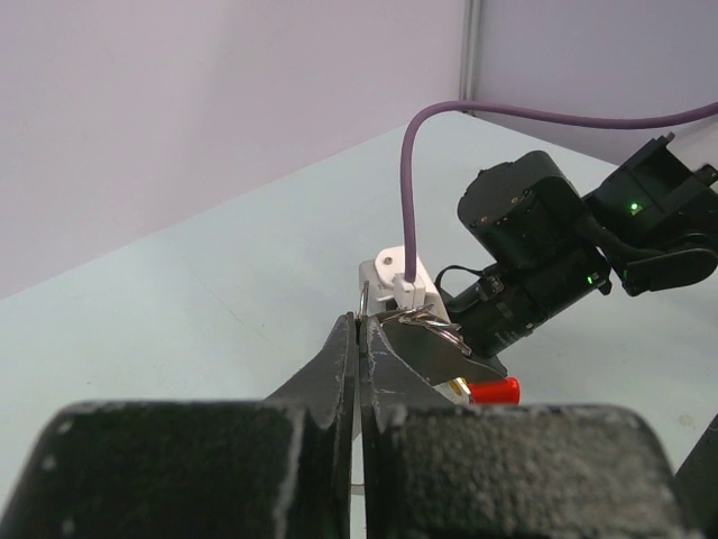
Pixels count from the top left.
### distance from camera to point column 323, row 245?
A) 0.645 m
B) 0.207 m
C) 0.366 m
A) 0.645 m

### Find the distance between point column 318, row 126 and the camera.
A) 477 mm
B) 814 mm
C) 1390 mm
B) 814 mm

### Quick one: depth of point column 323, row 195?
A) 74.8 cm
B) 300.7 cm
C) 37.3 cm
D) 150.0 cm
A) 74.8 cm

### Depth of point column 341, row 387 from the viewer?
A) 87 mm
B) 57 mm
A) 87 mm

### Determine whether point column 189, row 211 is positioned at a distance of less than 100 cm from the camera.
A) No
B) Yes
B) Yes

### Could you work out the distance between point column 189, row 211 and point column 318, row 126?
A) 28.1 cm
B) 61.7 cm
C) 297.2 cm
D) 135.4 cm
A) 28.1 cm

